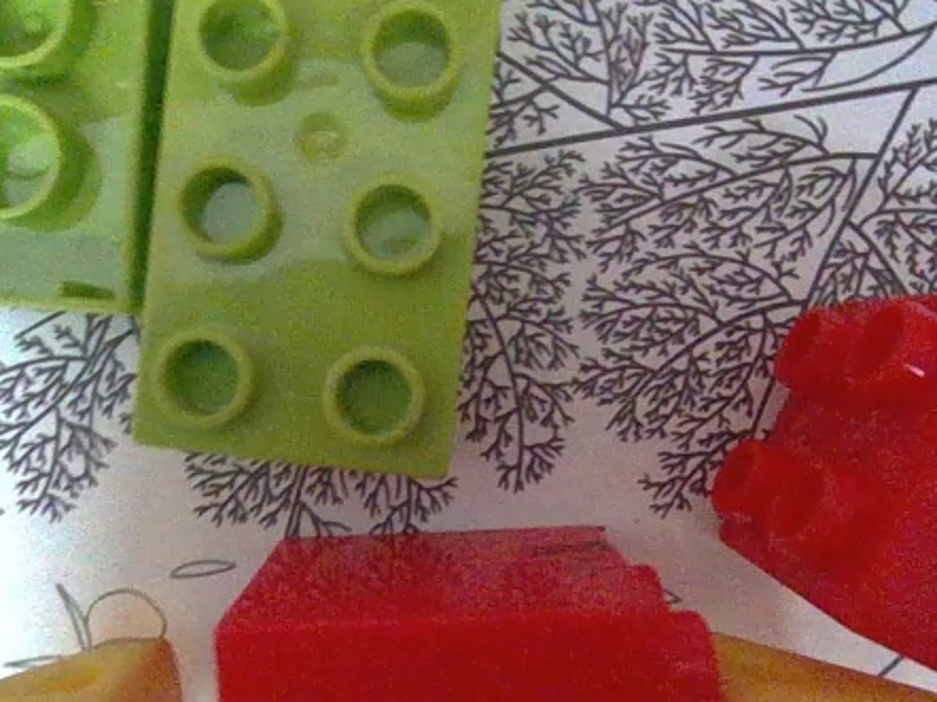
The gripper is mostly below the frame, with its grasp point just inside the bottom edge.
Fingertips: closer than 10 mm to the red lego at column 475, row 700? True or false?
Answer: false
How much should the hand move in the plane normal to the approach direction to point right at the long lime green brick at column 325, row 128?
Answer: It's 0.9 cm left and 5.8 cm up.
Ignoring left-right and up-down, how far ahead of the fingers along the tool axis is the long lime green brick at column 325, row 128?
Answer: 1.2 cm or so.
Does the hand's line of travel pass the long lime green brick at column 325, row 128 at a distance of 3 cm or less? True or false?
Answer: false
